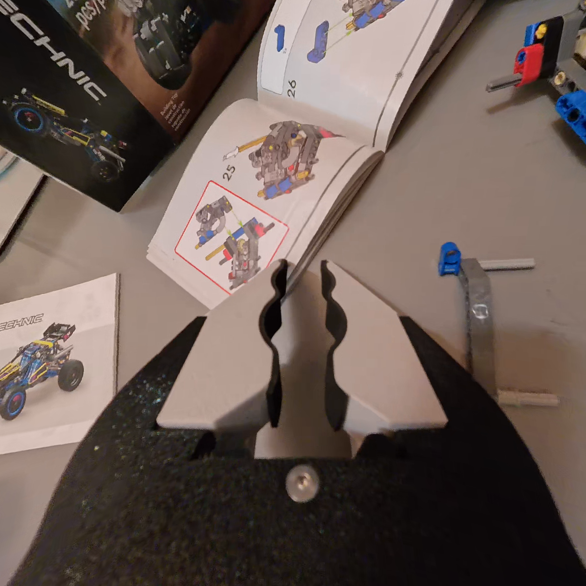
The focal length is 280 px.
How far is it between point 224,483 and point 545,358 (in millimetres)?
138

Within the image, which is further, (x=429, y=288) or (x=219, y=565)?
(x=429, y=288)

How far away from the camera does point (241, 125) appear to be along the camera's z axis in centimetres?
17.6

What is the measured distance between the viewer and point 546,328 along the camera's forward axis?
11.7cm

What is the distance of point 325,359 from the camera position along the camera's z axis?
0.473 ft

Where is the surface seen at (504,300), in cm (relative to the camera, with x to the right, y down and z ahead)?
(10.0, 0.3, 12.5)

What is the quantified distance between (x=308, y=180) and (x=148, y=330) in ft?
0.445

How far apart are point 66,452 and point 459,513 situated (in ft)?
0.719

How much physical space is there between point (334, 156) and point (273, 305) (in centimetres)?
10.2

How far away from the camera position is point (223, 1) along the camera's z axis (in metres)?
0.189

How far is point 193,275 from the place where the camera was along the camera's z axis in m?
0.177

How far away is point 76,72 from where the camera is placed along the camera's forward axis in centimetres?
15.3

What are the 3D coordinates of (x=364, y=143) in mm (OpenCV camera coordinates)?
(43, -89, 163)

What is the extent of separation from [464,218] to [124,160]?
216 mm

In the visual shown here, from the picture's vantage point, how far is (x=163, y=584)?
40 millimetres

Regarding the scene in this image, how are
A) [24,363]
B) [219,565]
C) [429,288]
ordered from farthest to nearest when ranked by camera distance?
[24,363] → [429,288] → [219,565]

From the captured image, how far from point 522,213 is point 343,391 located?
0.135 metres

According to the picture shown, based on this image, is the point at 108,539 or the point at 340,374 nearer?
the point at 108,539

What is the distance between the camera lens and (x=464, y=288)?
0.131 metres

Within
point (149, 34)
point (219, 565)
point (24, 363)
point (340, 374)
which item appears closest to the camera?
point (219, 565)

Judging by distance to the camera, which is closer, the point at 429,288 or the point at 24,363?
the point at 429,288

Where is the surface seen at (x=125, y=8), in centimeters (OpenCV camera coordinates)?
(-9.0, -15.3, 15.3)

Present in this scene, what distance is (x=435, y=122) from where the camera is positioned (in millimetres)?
158
